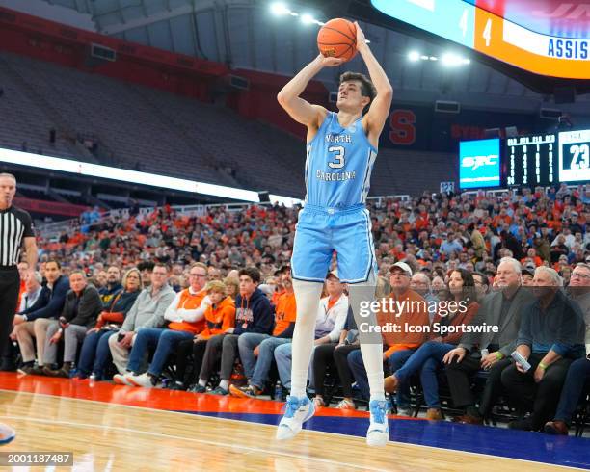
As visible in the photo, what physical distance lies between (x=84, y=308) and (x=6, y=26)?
84.5 feet

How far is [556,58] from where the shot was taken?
23875mm

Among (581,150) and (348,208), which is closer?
(348,208)

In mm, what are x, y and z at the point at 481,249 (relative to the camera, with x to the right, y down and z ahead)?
(3288, 246, 13883)

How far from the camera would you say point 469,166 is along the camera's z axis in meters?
20.0

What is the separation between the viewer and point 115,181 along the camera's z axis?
30.3 meters

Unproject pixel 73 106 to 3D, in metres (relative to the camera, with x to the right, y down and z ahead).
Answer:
(-9.07, -5.31, 32.28)

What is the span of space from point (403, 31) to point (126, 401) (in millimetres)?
18677

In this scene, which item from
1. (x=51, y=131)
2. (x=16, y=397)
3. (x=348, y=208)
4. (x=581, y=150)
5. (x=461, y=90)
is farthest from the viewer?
(x=461, y=90)

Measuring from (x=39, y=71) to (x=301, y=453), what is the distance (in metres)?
31.7

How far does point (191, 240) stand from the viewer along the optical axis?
66.4ft

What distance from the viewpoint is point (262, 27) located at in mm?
35969

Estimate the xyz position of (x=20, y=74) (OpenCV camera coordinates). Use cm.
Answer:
(-1120, -659, 3216)

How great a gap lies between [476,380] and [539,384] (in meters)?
0.74

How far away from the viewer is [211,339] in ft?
26.8

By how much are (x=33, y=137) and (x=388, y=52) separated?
1683 centimetres

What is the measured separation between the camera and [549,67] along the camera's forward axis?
78.6 ft

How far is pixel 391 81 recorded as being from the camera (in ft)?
125

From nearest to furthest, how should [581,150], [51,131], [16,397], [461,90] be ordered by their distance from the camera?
1. [16,397]
2. [581,150]
3. [51,131]
4. [461,90]

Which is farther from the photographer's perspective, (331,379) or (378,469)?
(331,379)

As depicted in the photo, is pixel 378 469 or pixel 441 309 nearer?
pixel 378 469

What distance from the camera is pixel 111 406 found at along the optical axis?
6301mm

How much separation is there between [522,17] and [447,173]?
14.3m
